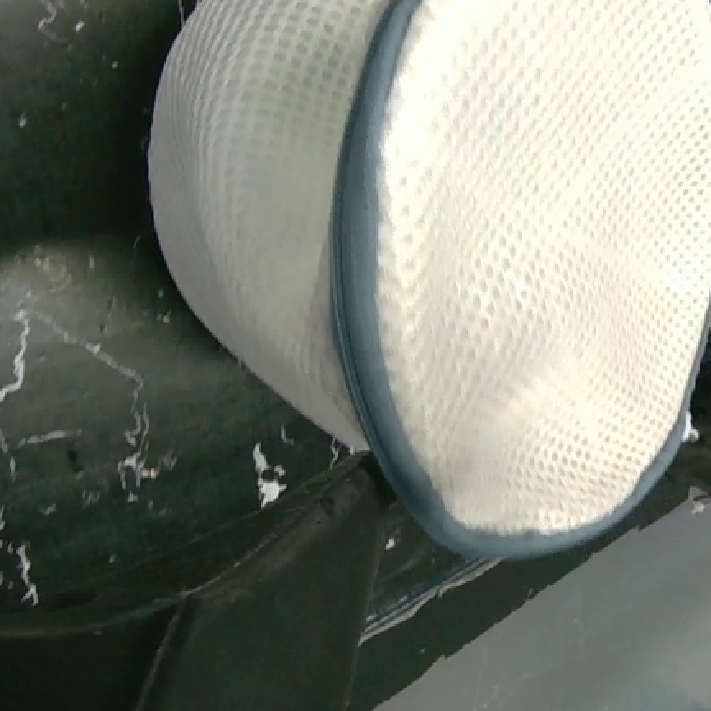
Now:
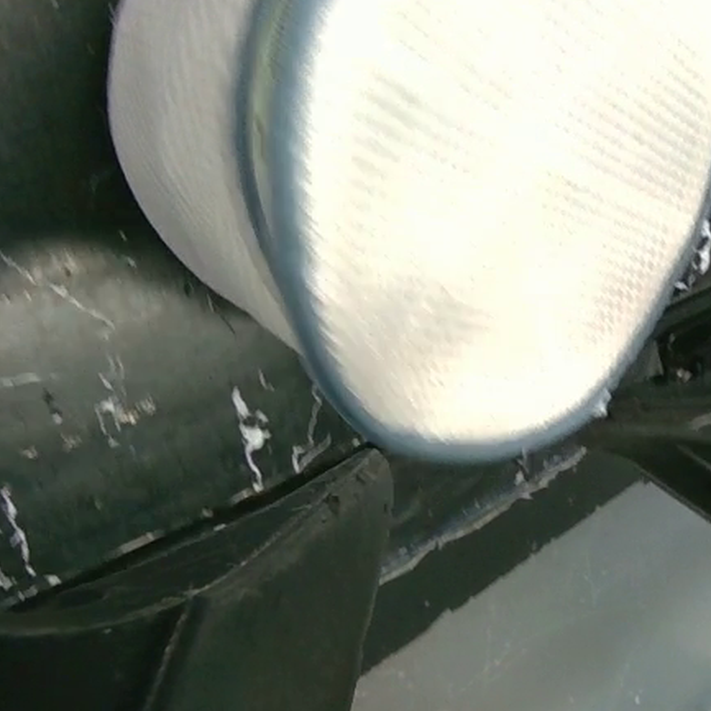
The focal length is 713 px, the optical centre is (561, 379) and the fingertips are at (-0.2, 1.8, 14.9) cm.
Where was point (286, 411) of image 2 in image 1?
[304, 463]
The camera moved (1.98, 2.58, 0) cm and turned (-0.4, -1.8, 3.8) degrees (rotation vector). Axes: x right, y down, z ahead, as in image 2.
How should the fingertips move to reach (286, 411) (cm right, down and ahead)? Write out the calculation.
In image 1: (304, 463)
Lens distortion: small
Without the rotation = (304, 463) rotated by (0.4, 1.8, -3.8) degrees = (335, 473)
Disparity in y = 473 − 411 = 62 px
Pixels from centre = 473 − 379 = 94 px
Depth = (focal length × move down − pixels from centre × move ahead) ÷ disparity = (713 × 2.58 − 94 × 0) ÷ 62 = (1839.54 − 0) ÷ 62 = 1839.54 ÷ 62 = 29.7 cm
Right of the camera = (x − centre x) × depth ÷ focal length = (286 − 561) × 29.7 ÷ 713 = -11.5 cm
Down from the camera = (y − centre y) × depth ÷ focal length = (411 − 379) × 29.7 ÷ 713 = 1.3 cm
Offset = (right, down, depth) − fingertips = (-11.5, 1.3, 29.7) − (-0.2, 1.8, 14.9) = (-11.3, -0.5, 14.8) cm
Between the fingers? no
